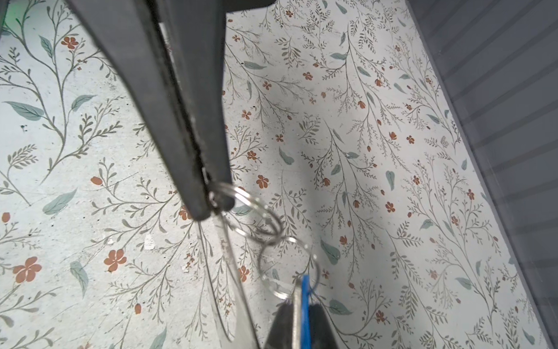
Operator: Pixel 359,118 or pixel 113,105, which one's closer?
Robot: Pixel 113,105
Operator: If I'm looking through this camera, how far away is pixel 31,94?
Robot: 31.1 centimeters
Operator: distance from camera to pixel 492,39?
Robot: 51.1 centimeters
